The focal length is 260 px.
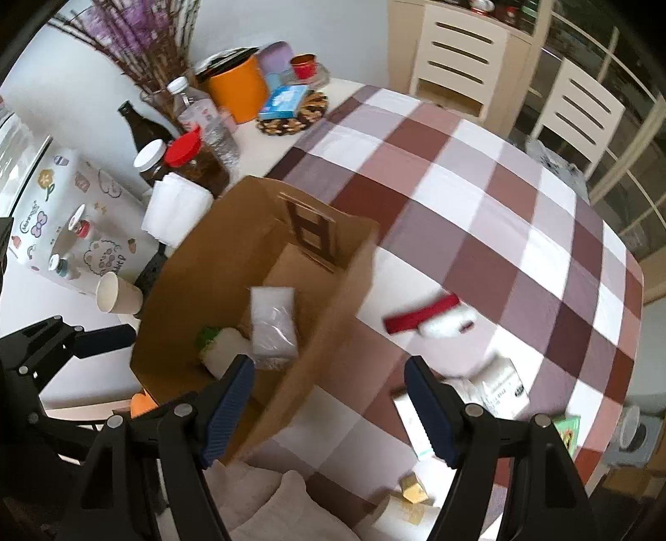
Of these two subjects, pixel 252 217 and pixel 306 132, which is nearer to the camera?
pixel 252 217

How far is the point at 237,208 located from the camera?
0.237 metres

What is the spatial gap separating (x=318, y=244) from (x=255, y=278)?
0.099 meters

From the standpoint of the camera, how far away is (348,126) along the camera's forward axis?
0.408 m

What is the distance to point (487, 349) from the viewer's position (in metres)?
0.260

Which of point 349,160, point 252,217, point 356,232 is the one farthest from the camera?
point 349,160

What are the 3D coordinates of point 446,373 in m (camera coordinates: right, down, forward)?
(0.130, 0.115, 0.258)

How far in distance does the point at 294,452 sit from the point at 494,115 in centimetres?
111.6

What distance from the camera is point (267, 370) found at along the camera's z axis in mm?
275

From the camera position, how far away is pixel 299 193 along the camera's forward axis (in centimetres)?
19.9

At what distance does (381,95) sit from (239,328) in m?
0.502

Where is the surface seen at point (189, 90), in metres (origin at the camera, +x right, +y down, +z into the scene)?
(-0.212, -0.278, 0.274)

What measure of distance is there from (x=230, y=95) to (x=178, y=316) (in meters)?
0.420

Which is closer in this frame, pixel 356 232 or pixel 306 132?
pixel 356 232

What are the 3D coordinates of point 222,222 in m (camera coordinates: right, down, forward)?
(-0.109, -0.049, 0.238)

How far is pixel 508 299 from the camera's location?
0.276 m

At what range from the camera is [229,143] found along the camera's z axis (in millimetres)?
366

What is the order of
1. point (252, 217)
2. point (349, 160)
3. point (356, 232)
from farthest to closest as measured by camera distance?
point (349, 160)
point (252, 217)
point (356, 232)

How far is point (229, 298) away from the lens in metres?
0.286

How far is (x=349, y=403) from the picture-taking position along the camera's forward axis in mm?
262

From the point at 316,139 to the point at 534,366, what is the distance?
1.564 feet

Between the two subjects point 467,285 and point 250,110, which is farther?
point 250,110

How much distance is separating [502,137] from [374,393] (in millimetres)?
1072
